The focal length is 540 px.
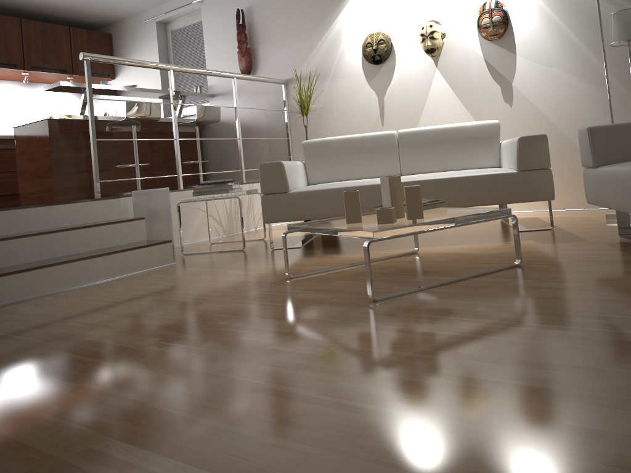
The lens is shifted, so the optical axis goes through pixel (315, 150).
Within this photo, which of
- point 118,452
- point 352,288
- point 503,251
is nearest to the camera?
point 118,452

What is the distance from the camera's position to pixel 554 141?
421 cm

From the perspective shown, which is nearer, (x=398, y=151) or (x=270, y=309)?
(x=270, y=309)

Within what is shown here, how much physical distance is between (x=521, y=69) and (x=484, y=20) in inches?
20.2

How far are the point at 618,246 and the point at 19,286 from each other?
2.85 m

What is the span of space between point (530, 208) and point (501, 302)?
2.80 metres

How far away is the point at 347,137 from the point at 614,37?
1.87 m

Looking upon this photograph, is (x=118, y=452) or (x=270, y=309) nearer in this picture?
(x=118, y=452)

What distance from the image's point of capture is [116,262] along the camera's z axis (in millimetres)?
3041

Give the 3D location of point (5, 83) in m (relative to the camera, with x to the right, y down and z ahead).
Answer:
(-3.95, -0.85, 6.87)

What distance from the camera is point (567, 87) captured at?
4.15 metres

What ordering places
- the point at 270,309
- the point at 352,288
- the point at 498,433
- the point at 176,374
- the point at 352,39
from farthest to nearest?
the point at 352,39 > the point at 352,288 > the point at 270,309 > the point at 176,374 > the point at 498,433

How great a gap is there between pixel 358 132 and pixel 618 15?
8.11 feet

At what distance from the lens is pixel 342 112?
17.5 ft

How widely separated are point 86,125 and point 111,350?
397cm

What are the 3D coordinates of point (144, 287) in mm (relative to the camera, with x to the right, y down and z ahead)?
(-845, 678, 2665)

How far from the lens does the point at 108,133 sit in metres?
5.38

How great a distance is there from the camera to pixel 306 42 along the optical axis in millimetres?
5570

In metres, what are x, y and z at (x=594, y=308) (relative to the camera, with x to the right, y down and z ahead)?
(0.83, 0.47, 1.60)

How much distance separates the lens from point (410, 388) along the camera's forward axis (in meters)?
1.16

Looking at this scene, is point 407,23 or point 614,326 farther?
point 407,23

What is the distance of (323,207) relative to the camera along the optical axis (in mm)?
3376

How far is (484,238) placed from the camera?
10.4 ft
